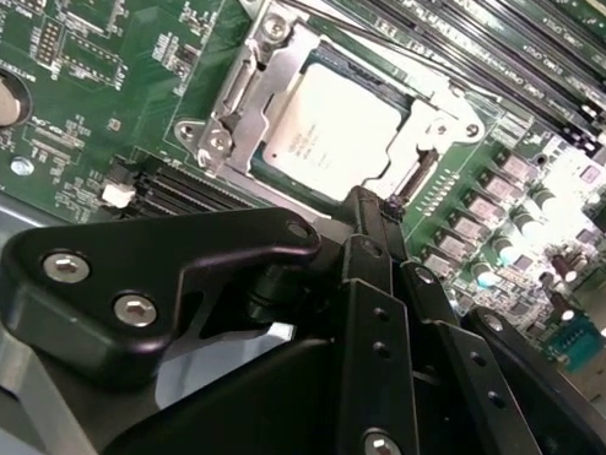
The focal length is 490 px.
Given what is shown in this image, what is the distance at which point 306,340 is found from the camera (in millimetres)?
88

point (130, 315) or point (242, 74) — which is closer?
point (130, 315)

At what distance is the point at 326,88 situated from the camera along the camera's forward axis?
0.568ft

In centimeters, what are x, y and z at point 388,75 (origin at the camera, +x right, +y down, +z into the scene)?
(3.1, -5.4, 17.4)

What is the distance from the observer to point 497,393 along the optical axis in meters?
0.083

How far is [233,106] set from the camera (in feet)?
0.586

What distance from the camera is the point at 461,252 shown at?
0.689 ft

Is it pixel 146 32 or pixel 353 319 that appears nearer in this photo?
pixel 353 319

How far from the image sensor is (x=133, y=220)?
89 mm

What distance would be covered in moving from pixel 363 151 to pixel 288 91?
35mm

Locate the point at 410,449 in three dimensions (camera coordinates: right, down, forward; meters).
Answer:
(0.015, 0.030, 0.064)

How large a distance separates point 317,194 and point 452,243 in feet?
0.199

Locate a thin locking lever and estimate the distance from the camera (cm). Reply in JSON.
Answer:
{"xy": [366, 34], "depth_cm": 16.9}

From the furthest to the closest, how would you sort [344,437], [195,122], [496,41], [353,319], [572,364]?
[572,364]
[195,122]
[496,41]
[353,319]
[344,437]

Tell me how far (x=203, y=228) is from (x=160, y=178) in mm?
107

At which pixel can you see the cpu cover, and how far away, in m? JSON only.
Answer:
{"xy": [252, 70], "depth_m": 0.173}

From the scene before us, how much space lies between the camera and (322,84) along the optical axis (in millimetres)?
172

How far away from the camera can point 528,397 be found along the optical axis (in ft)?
0.320

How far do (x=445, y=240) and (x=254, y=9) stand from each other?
0.379 feet
